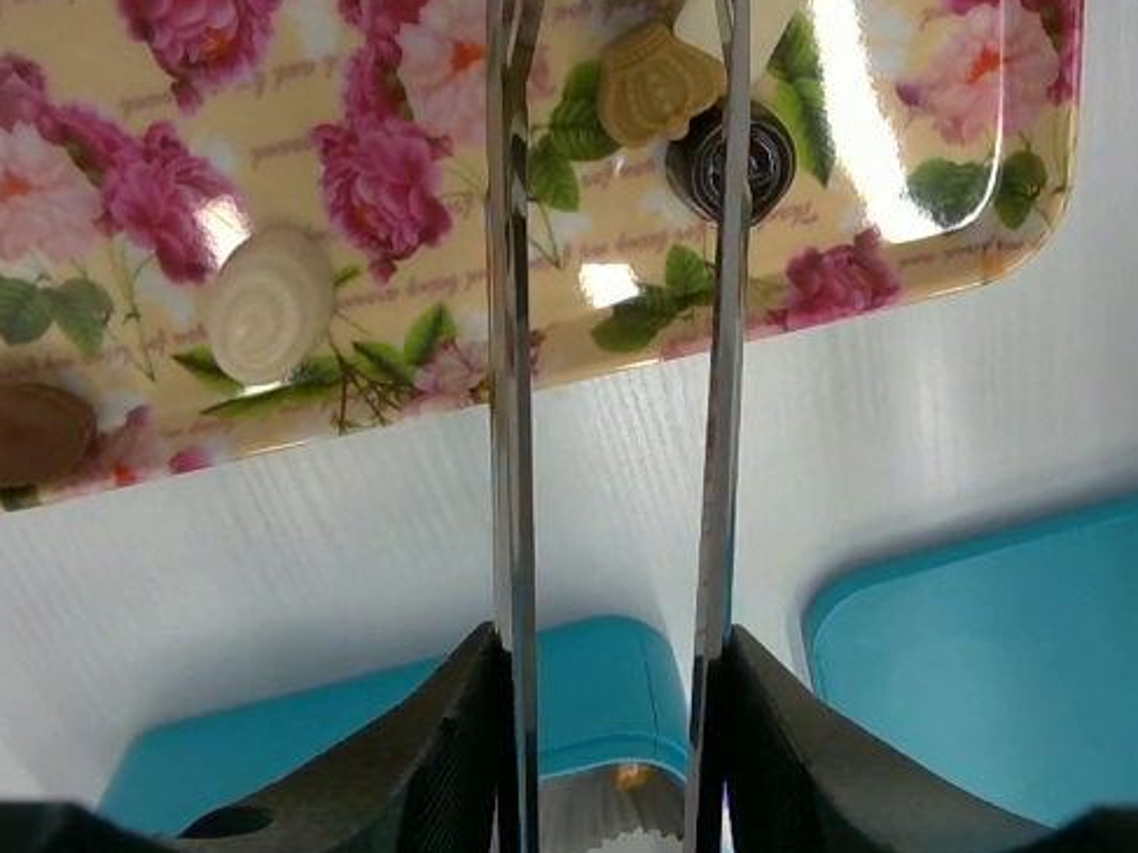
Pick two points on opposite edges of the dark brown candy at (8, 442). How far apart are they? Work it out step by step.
Actual span: about 2.4 cm
Edges: (8, 384), (8, 484)
Span in pixels = 484 - 384 = 100 px
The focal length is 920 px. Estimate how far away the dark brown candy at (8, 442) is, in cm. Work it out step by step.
Distance = focal length * actual span / span in pixels = 920 * 2.4 / 100 = 22.1 cm
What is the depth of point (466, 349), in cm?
23.3
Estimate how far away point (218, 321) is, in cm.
21.1
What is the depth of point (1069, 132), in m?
0.21
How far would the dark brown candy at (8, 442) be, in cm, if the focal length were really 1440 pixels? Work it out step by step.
Distance = focal length * actual span / span in pixels = 1440 * 2.4 / 100 = 34.6 cm
